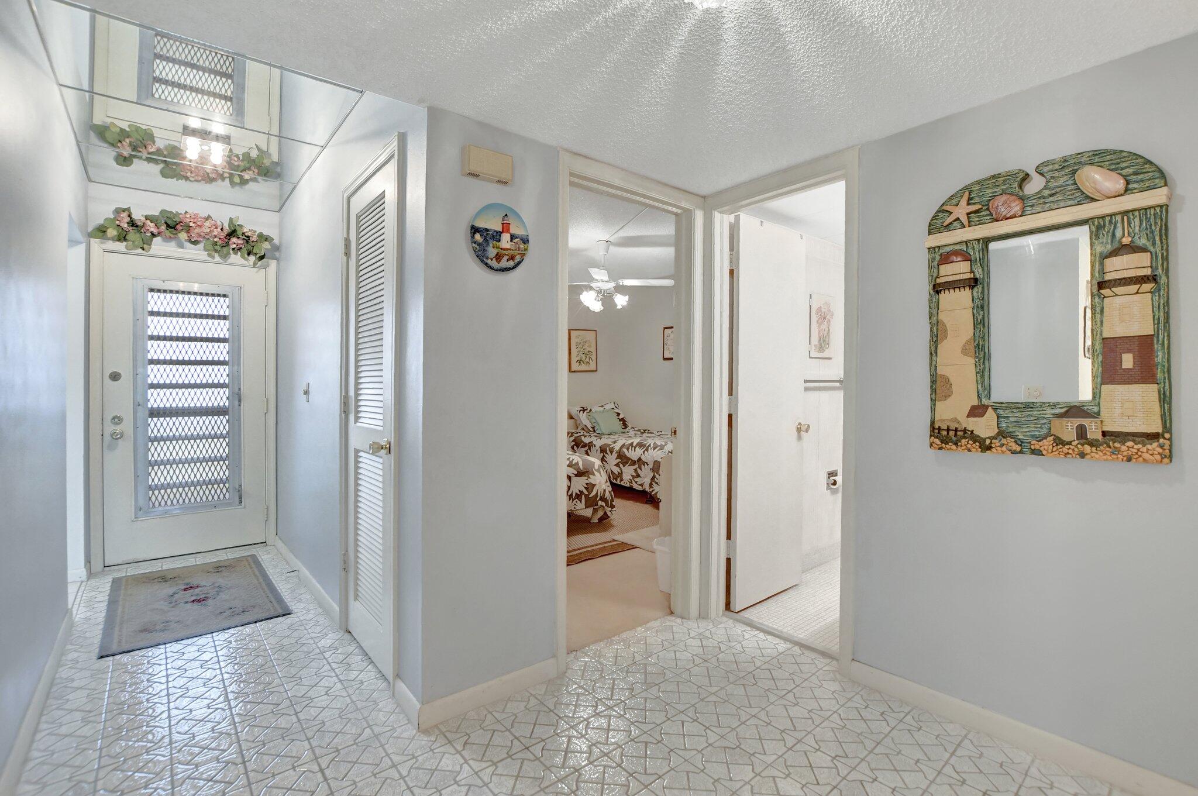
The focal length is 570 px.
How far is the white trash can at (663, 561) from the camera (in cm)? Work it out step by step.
Endpoints: (662, 536), (663, 592)
Physical span ≈ 31.9 cm
Span in the image = √((663 - 662)² + (592 - 536)²) = 56 px
Distance = focal length · physical span / span in the image = 570 · 31.9 / 56 = 324.7 cm
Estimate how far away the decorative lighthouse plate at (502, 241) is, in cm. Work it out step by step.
Endpoints: (499, 203), (499, 272)
Physical span ≈ 25.7 cm
Span in the image = 272 - 203 = 69 px
Distance = focal length · physical span / span in the image = 570 · 25.7 / 69 = 212.3 cm
